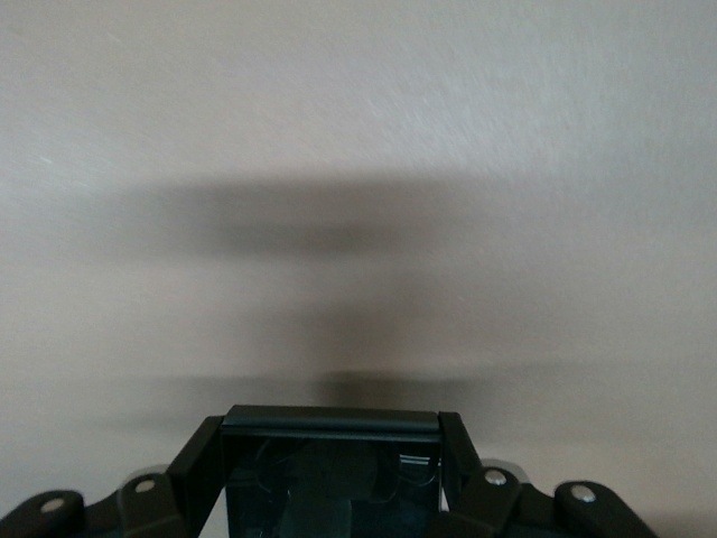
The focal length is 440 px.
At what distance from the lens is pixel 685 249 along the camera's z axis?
0.153 metres

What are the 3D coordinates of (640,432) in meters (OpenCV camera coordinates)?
(0.110, 0.063, 0.169)

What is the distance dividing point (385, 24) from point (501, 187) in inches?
2.68

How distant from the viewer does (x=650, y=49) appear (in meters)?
0.140

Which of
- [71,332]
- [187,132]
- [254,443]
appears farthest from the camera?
[71,332]

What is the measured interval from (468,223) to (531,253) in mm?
26

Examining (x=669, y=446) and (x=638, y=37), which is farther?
(x=669, y=446)

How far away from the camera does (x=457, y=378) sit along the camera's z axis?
170 mm

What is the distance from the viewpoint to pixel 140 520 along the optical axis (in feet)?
0.297

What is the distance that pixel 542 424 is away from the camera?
0.562ft

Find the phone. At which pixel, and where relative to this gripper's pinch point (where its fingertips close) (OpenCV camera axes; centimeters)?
[328,471], offset (0.1, 0.3, -2.9)

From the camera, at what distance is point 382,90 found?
149 mm

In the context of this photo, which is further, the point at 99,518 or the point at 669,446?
the point at 669,446

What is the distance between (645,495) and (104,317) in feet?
0.762

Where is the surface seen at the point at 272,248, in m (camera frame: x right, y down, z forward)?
(-0.034, -0.009, 0.165)

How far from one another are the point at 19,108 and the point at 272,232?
0.344 ft

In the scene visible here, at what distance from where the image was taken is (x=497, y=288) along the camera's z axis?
0.161 metres

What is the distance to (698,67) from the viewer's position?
140mm
